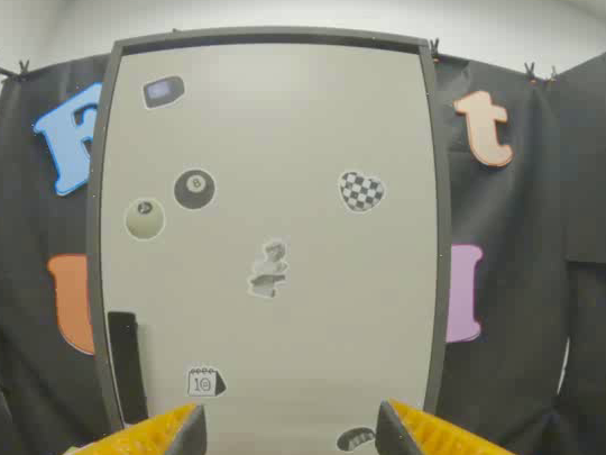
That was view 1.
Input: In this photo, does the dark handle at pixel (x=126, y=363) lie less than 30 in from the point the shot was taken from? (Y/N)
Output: Y
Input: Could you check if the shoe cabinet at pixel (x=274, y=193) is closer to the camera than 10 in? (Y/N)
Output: N
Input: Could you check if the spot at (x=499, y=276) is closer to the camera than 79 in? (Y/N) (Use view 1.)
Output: Y
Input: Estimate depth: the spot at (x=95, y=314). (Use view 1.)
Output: 13.7 in
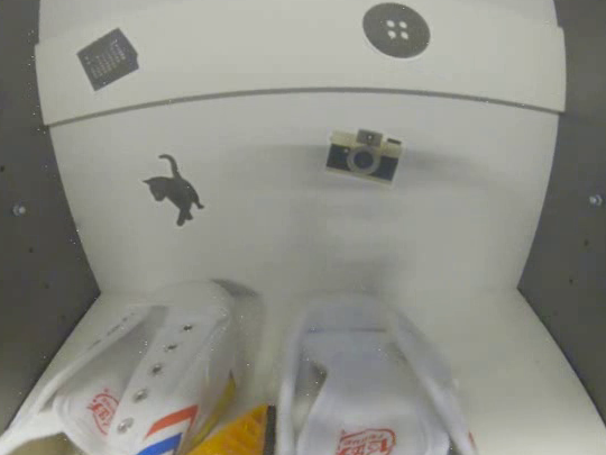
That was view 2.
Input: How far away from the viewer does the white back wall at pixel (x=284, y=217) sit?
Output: 9.2 in
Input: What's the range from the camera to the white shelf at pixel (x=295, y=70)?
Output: 7.6 in
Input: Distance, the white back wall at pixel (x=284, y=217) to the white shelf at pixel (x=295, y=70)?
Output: 4.1 in
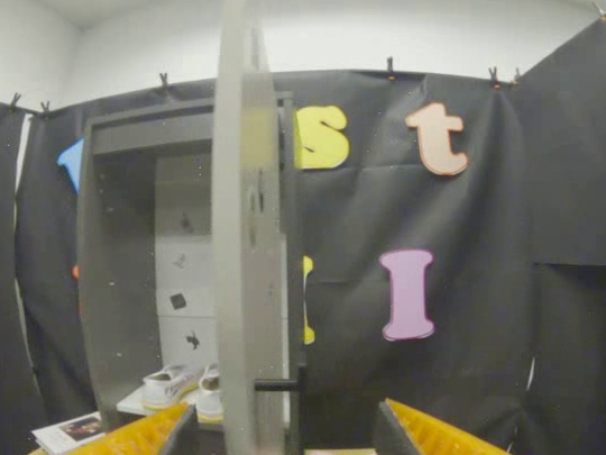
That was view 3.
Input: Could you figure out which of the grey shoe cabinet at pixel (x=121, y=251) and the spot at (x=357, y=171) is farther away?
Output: the spot at (x=357, y=171)
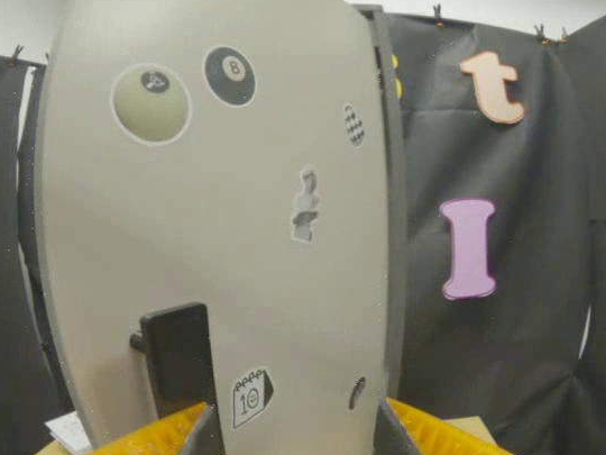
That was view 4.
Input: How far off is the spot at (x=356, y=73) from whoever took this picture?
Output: 14.7 in
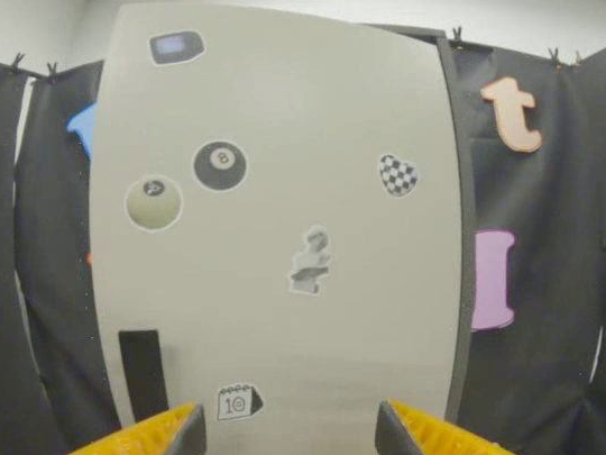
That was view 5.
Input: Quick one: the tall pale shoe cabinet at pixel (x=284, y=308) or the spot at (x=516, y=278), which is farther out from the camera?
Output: the spot at (x=516, y=278)
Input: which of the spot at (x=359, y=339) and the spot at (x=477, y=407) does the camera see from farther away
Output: the spot at (x=477, y=407)
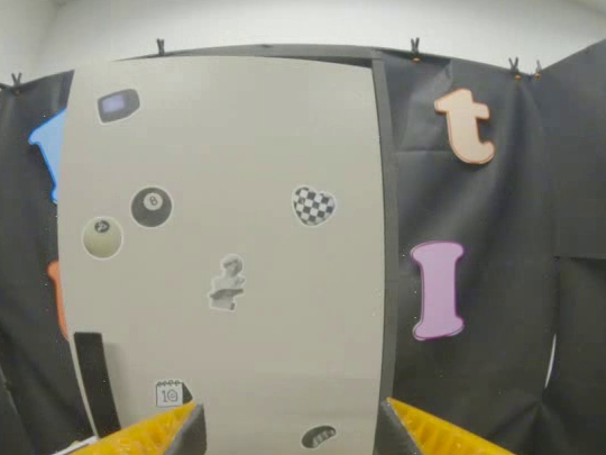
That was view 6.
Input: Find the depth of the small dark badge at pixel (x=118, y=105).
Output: 13.7 in
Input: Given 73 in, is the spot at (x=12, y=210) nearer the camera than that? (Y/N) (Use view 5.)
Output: Y
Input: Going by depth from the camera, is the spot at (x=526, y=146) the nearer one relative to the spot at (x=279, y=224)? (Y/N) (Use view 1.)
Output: N
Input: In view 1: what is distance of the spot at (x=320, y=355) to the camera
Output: 14.3 in
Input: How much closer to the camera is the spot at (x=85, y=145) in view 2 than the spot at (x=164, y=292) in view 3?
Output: 25.2 in
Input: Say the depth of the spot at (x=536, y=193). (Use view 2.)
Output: 8.8 in
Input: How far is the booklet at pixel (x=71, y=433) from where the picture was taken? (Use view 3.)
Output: 27.3 in
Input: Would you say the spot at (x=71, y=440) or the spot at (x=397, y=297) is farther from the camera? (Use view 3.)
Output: the spot at (x=397, y=297)
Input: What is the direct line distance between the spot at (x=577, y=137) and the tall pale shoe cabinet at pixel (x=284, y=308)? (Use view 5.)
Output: 46.4 in
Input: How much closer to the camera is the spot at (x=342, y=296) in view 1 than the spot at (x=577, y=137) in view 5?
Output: 21.5 in
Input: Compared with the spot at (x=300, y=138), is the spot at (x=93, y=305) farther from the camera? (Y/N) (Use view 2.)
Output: Y
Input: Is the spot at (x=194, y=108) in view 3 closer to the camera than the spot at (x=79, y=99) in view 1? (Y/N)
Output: Y
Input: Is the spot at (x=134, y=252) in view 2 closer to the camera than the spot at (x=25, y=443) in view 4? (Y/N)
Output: Y
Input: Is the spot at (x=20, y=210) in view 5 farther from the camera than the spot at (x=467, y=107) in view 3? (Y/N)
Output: N
